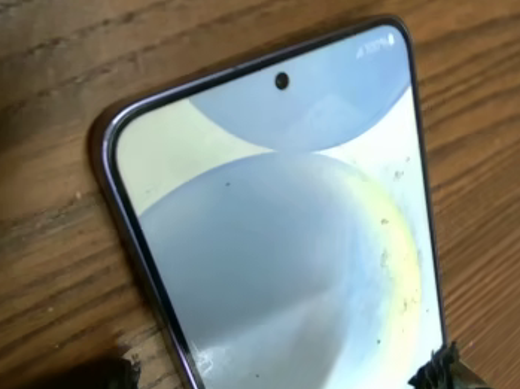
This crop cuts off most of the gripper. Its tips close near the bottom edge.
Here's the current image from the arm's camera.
On the wrist camera, does the arm need to shift up or down to be pointed dead at the phone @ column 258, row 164? Answer: Go up to aim at the phone.
How far forward until the jaws are level with the phone? Answer: Roughly 21 mm ahead of the tips.
